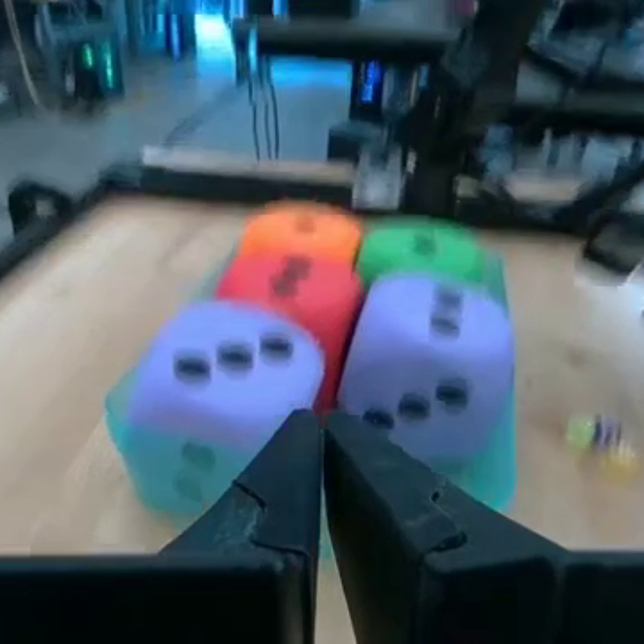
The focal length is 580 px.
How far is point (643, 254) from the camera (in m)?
0.366
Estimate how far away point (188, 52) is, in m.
5.496
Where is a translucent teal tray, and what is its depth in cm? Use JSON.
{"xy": [170, 474], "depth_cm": 27.2}
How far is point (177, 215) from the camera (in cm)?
63.5
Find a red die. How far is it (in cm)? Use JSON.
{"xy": [305, 287], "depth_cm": 33.1}
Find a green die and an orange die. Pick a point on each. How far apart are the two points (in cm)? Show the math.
Green die: pixel (421, 244), depth ≈ 39.0 cm
Orange die: pixel (308, 229), depth ≈ 40.7 cm
Difference in the image plane ≈ 7.6 cm
Depth difference = 40.7 - 39.0 = 1.7 cm
Total distance = √(difference in the image plane² + depth difference²) = √(7.6² + 1.7²) = 7.8 cm
